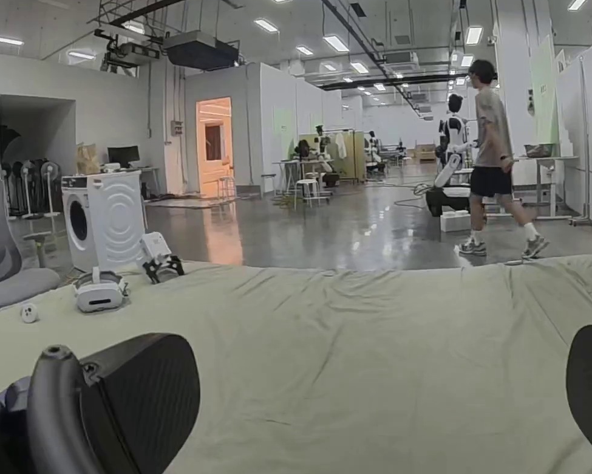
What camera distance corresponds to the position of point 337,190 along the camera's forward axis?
7179 millimetres

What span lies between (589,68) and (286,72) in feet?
21.634

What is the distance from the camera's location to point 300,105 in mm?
7525

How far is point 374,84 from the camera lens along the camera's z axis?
6948mm

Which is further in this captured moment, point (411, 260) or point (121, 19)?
point (121, 19)

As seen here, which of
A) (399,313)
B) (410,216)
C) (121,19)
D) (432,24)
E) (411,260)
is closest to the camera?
(399,313)

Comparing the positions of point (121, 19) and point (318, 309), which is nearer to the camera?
point (318, 309)

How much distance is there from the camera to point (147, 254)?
4.478 ft

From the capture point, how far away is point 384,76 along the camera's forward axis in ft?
22.914

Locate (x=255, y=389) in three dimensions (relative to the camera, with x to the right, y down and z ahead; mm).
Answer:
(-92, 304, 662)

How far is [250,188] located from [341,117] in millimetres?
2587

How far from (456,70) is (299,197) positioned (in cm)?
446.2

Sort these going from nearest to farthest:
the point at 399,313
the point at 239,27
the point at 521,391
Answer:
the point at 521,391
the point at 399,313
the point at 239,27

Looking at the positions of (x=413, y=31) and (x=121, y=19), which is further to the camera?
(x=413, y=31)

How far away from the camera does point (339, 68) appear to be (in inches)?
284.92

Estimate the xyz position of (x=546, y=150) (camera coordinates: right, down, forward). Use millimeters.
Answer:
(2720, -868, 2986)

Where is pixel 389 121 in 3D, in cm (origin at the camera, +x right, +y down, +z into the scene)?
(200.7, -252.4, 705.3)

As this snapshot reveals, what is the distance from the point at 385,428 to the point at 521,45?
6.493 metres

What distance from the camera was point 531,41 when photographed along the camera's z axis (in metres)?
4.290

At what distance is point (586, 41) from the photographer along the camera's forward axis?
15.761 ft

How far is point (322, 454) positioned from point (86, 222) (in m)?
2.883

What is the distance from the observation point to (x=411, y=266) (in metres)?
2.665

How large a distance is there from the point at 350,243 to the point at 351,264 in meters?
0.659
